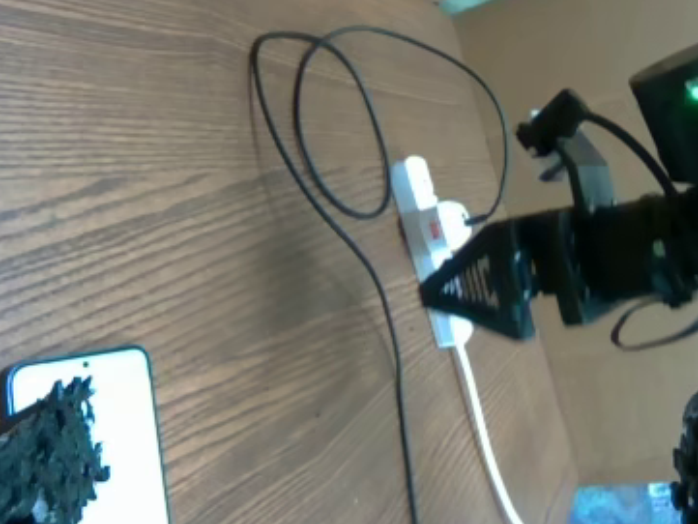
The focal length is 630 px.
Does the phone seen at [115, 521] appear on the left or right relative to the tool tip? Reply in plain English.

From the hand's current position, the phone seen at [115, 521] is to the left.

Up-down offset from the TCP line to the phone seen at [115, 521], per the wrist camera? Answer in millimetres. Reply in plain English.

The up/down move of the end effector in its own frame that lines it up with the phone seen at [115, 521] is 188 mm down.

